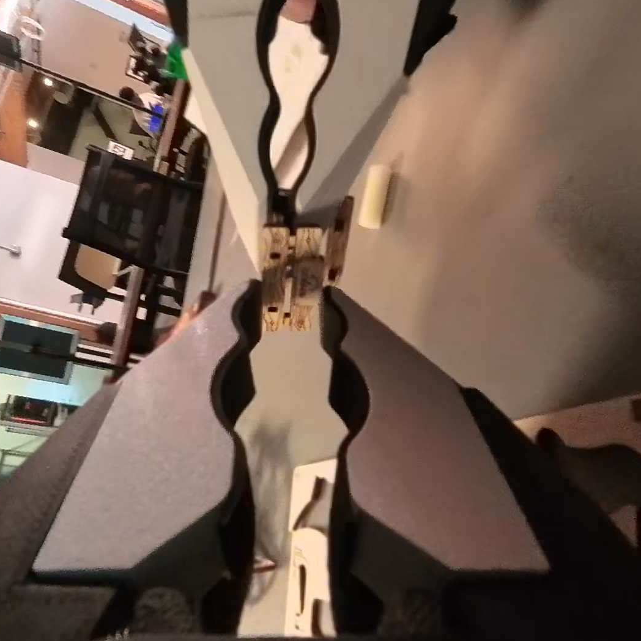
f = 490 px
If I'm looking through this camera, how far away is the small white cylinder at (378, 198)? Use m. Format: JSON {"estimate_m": 0.221}
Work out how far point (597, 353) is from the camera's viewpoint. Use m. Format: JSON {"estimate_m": 0.115}
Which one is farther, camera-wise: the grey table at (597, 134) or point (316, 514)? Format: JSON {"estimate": "point (316, 514)"}
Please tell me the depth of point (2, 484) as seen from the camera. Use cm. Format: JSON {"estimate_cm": 7.2}
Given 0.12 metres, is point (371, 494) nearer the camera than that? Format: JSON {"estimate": true}
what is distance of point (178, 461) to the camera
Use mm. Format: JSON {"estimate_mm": 77}
